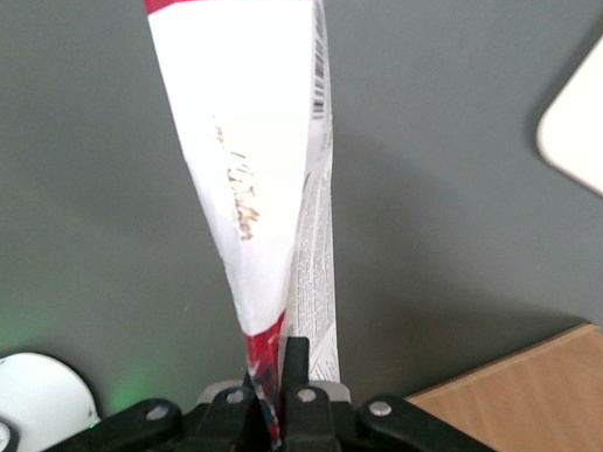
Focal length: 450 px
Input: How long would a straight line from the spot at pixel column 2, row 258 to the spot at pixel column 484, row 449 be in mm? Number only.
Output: 586
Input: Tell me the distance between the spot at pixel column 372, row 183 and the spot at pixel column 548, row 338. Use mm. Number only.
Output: 244
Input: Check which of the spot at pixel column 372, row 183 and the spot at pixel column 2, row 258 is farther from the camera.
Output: spot at pixel column 2, row 258
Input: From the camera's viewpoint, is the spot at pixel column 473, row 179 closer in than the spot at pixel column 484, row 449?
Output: No.
